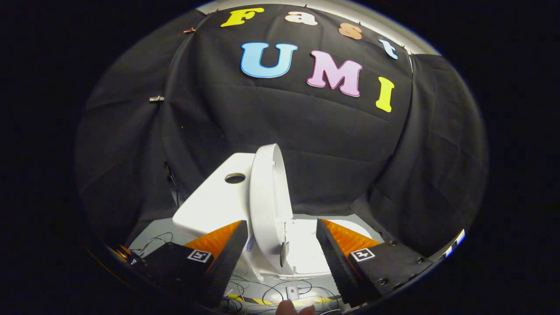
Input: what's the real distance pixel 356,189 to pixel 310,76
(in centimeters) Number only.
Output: 105.5
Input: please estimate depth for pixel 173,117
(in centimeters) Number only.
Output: 70.4
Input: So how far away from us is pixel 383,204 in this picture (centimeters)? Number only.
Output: 102.0
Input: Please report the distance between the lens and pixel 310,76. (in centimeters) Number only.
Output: 66.4
